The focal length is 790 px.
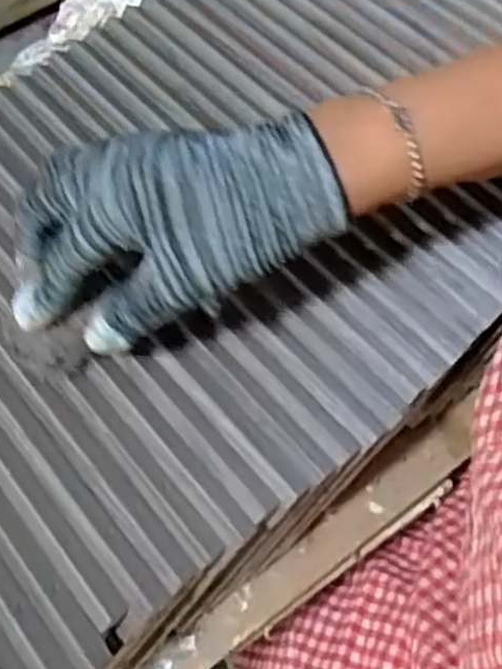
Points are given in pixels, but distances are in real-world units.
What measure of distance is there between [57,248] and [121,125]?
155 millimetres

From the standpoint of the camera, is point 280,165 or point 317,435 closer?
point 280,165

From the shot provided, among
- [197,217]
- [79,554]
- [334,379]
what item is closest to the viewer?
[197,217]

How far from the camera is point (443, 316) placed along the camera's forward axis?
41.5cm

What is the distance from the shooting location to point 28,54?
1.973ft

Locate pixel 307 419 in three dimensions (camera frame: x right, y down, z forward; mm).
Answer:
(25, 38, 388)

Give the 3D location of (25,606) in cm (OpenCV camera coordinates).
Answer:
(-9.6, 11.3, 34.8)

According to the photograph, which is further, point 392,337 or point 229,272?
point 392,337

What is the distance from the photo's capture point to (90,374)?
0.388m

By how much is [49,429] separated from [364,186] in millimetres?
183

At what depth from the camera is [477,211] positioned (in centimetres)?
44.0

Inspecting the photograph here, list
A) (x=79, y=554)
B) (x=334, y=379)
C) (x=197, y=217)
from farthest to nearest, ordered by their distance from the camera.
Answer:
(x=334, y=379) > (x=79, y=554) > (x=197, y=217)

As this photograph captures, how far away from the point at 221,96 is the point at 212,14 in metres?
0.072

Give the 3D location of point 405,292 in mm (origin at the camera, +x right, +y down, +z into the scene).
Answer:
(78, -23, 419)

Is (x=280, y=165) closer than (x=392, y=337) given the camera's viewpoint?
Yes

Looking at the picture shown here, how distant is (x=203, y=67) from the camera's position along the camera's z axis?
481 millimetres

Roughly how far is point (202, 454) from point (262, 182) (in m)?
0.135

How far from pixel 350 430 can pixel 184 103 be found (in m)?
0.216

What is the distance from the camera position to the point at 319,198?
1.038 ft

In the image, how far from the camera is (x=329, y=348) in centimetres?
40.2

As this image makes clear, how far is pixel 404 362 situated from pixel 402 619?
17.7 cm

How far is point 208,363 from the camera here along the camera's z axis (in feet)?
1.297

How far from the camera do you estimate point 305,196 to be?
12.41 inches
